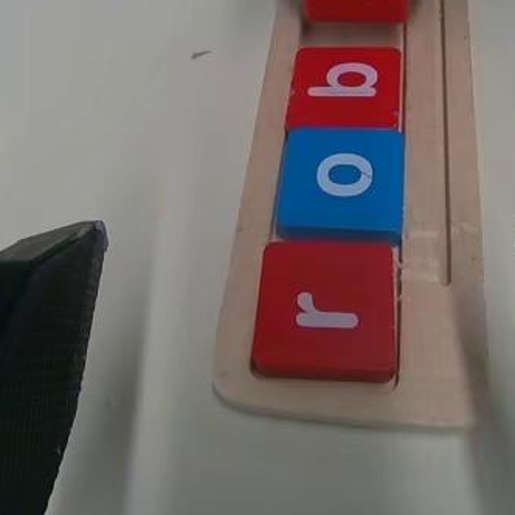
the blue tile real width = 27 millimetres
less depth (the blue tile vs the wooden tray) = The wooden tray
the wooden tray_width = 55 millimetres
